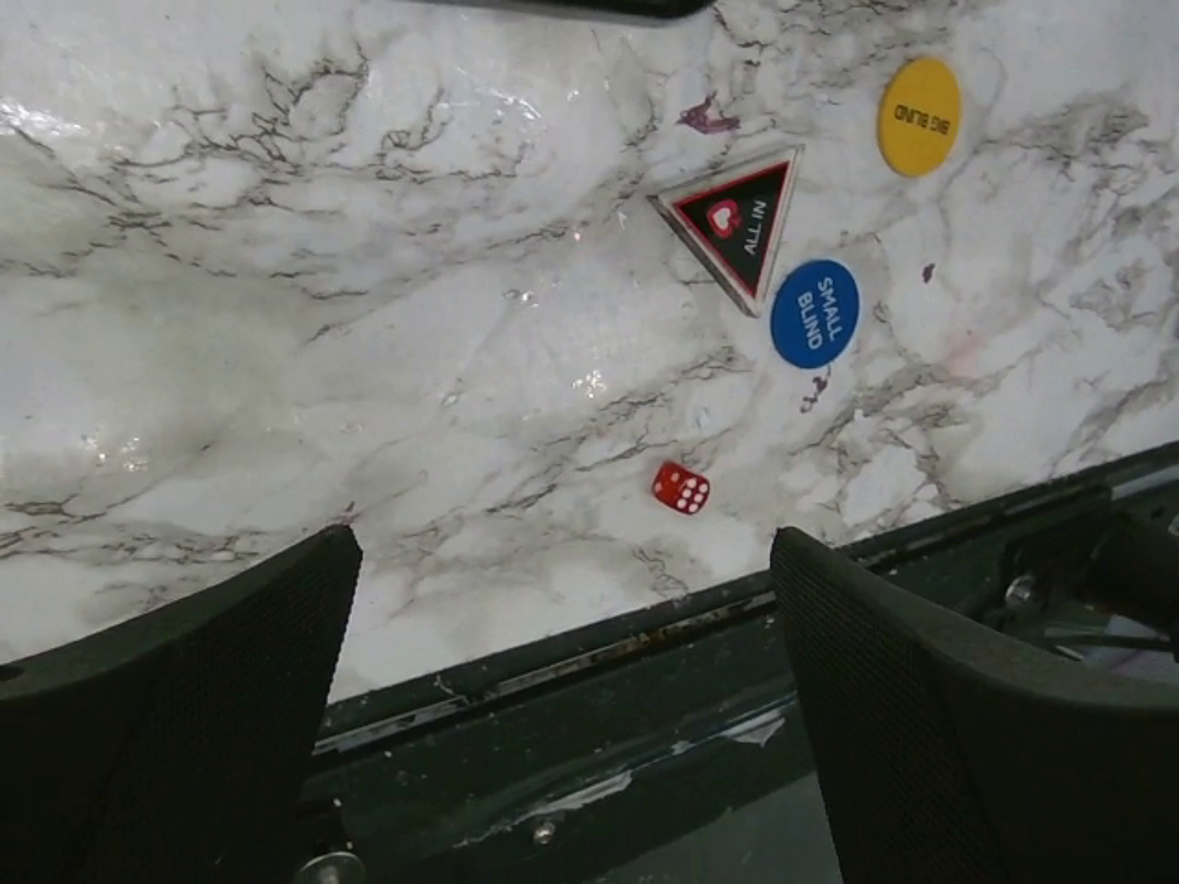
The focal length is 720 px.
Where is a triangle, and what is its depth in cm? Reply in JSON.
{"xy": [726, 212], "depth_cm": 28.4}
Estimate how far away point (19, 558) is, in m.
0.219
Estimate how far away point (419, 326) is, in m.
0.251
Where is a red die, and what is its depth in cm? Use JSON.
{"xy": [677, 488], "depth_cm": 30.6}
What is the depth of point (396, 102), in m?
0.226
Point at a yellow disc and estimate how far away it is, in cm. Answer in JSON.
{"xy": [923, 102], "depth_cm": 31.5}
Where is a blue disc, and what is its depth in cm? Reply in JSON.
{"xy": [817, 308], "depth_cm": 32.2}
